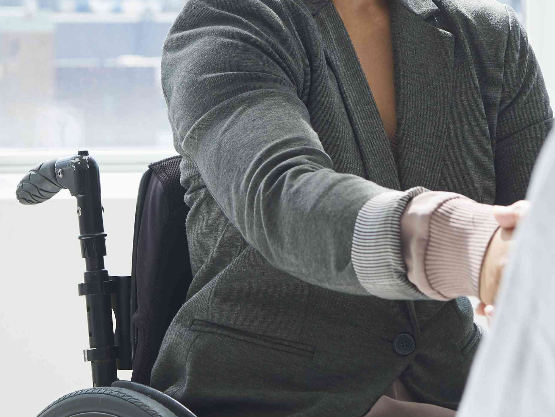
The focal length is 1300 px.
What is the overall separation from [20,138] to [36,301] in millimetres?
340

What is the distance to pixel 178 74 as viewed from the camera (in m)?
1.26

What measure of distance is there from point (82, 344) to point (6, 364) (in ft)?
0.42

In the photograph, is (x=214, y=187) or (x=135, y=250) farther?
(x=135, y=250)

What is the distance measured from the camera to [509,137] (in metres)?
1.46

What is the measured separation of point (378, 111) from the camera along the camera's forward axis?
53.7 inches

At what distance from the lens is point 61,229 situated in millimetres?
2158

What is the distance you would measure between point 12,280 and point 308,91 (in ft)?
3.22

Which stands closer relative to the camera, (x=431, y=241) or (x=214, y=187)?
(x=431, y=241)

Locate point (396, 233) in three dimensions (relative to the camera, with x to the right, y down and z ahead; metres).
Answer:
(0.09, 0.02, 0.95)

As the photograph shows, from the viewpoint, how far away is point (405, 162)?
4.44 ft

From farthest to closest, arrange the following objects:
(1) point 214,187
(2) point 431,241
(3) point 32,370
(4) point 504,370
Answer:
(3) point 32,370 → (1) point 214,187 → (2) point 431,241 → (4) point 504,370

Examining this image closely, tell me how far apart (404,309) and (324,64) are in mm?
260

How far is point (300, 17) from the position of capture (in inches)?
52.6

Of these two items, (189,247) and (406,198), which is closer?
(406,198)

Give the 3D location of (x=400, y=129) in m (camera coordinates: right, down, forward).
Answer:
(0.13, -0.08, 1.37)

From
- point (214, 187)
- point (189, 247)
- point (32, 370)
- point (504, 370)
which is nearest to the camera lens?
point (504, 370)

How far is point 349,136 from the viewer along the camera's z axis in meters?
1.32

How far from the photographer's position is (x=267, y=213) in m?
1.05

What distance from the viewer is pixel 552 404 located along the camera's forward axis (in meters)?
0.62

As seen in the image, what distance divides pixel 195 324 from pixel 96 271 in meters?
0.18

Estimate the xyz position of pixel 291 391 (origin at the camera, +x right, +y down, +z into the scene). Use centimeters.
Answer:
(1, 18, 128)

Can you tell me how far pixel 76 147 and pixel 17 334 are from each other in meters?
0.39
